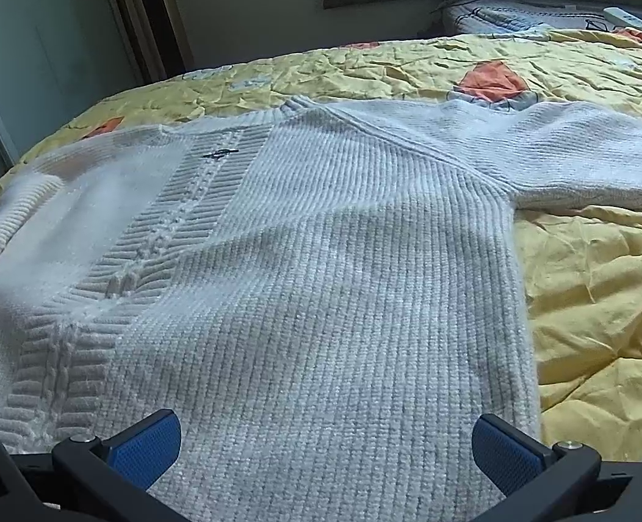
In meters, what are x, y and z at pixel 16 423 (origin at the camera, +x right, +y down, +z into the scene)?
(-0.171, 0.085, 0.199)

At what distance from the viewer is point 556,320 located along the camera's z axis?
0.655 ft

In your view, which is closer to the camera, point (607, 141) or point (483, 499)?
point (483, 499)

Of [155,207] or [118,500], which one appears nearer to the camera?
[118,500]

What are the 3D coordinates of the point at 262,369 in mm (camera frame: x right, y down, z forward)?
(-27, 49, 201)

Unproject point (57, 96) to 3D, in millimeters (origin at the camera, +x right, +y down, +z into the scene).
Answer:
(-784, -510, 1134)

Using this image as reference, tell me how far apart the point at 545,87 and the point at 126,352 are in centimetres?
52.0

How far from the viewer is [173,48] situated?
52.51 inches

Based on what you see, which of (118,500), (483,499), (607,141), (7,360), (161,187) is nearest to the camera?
(118,500)

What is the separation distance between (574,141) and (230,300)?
29.5 centimetres

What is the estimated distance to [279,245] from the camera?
254 mm

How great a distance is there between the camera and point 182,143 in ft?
1.56

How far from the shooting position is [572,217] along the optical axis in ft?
0.87

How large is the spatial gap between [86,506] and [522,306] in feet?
0.60

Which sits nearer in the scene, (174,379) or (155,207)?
(174,379)

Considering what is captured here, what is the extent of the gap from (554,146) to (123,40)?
1.66 m

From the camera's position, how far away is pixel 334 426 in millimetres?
174

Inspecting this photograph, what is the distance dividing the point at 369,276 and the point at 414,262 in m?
0.03

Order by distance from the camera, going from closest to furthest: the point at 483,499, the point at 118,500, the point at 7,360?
the point at 118,500
the point at 483,499
the point at 7,360

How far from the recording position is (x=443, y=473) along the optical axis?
14.7cm

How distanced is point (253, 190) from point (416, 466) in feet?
0.85

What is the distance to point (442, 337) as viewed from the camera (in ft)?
0.65

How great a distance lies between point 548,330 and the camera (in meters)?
0.20
